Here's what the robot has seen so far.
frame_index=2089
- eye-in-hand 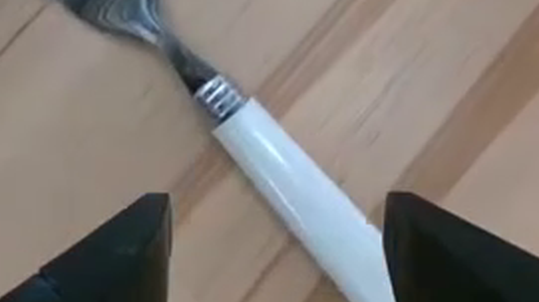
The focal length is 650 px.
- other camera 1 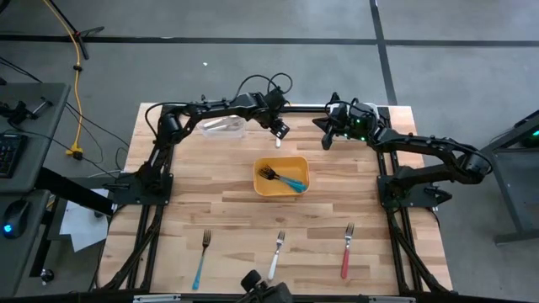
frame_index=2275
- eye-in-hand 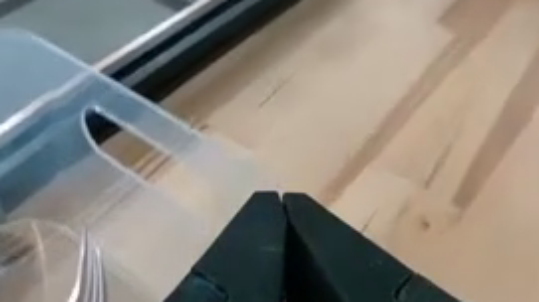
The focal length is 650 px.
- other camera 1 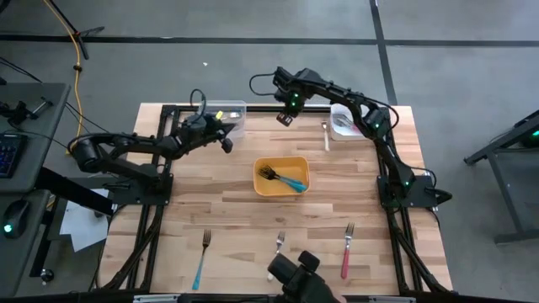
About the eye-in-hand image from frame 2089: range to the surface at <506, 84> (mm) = 164
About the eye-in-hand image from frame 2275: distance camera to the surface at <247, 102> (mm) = 306
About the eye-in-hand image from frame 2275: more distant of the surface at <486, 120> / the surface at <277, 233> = surface at <486, 120>
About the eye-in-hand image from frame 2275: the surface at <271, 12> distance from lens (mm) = 353
